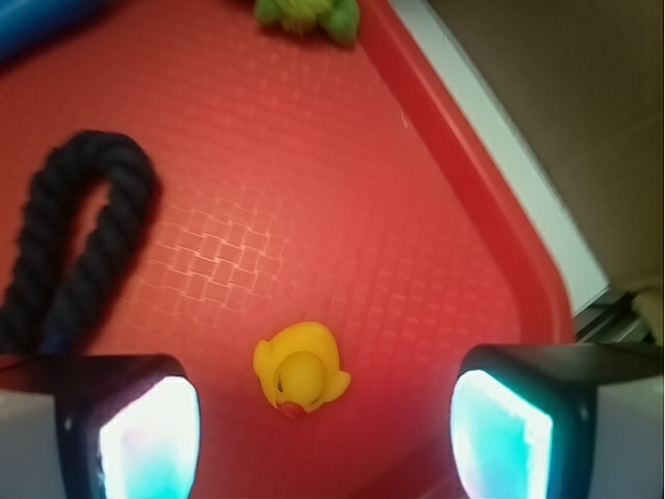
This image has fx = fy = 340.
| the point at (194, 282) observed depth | 13.9 centimetres |
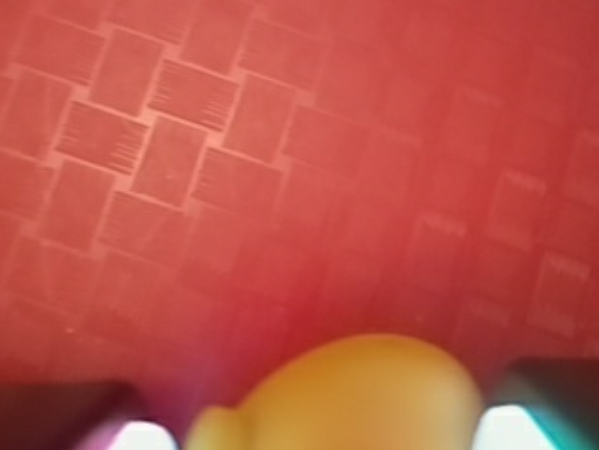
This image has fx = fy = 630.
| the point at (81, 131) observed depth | 7.7 centimetres |
